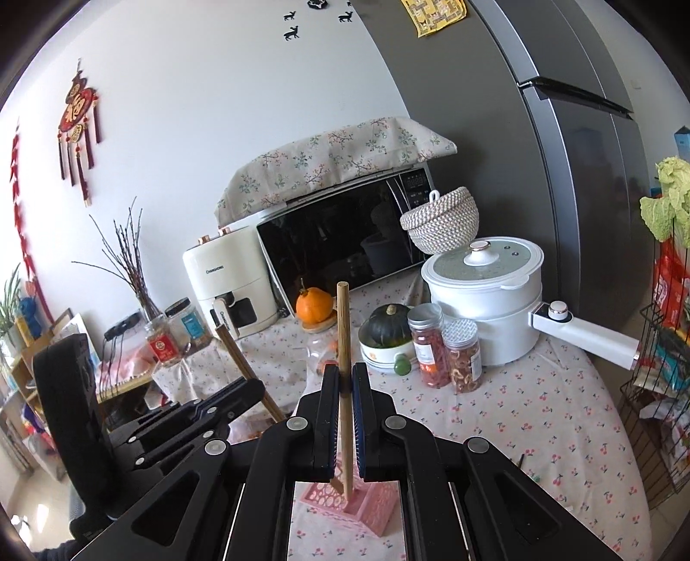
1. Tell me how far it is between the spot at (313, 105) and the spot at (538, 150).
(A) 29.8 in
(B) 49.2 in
(A) 29.8 in
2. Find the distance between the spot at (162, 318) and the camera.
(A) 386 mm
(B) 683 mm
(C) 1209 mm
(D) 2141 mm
(B) 683 mm
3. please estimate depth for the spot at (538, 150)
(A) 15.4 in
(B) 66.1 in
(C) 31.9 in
(A) 15.4 in
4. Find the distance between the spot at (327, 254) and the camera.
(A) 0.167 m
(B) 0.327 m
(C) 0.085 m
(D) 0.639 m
(D) 0.639 m
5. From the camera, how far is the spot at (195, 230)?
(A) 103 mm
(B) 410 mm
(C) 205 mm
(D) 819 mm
(D) 819 mm
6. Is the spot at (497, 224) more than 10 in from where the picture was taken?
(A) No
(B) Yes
(B) Yes
